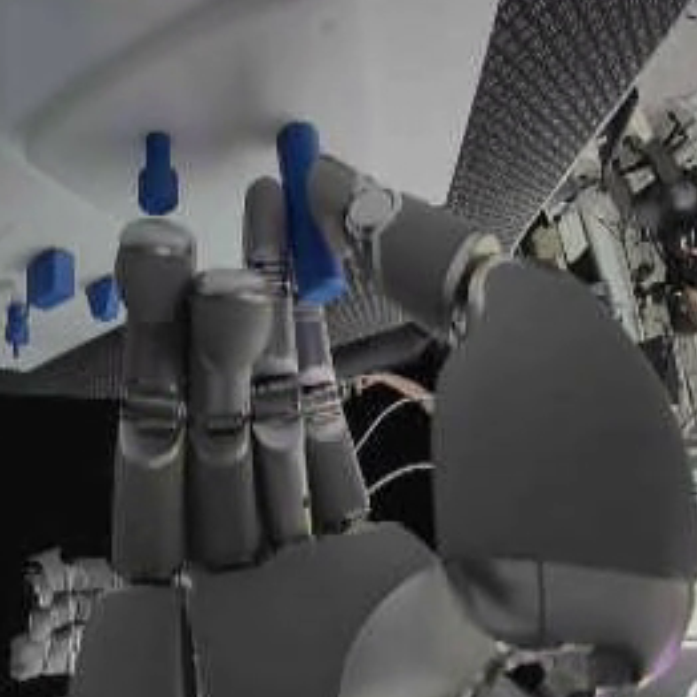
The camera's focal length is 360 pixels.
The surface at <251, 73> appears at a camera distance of 9.2 cm.
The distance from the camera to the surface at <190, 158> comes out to 11.5 cm.
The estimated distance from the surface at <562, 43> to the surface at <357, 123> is 9.6 cm.
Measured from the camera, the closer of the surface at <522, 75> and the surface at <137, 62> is the surface at <137, 62>.
